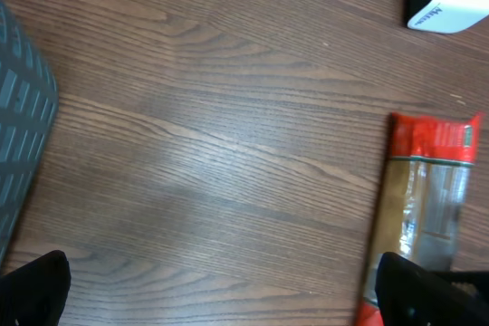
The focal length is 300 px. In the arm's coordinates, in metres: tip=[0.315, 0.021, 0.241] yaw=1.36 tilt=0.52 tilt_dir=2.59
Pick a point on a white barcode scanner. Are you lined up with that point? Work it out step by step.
White barcode scanner: at (440, 16)
Spot straight below the gripper: (177, 199)
Error right in the image ≈ 0.323 m
Error up in the image ≈ 0.230 m
Image right, in the arm's axes = (cos(yaw), sin(yaw)) = (cos(1.36), sin(1.36)) = (0.209, 0.978)
Image up, in the arm's axes = (-sin(yaw), cos(yaw)) = (-0.978, 0.209)
Move = error right × image right + error up × image up = 0.323 × (0.209, 0.978) + 0.230 × (-0.978, 0.209) = (-0.157, 0.364) m
Goal = tip + move = (0.315, 0.021) + (-0.157, 0.364) = (0.158, 0.385) m
Length of the move = √((-0.157)² + 0.364²) = 0.396 m
Lined up (within 0.02 m)? 0.396 ≥ 0.02, so no
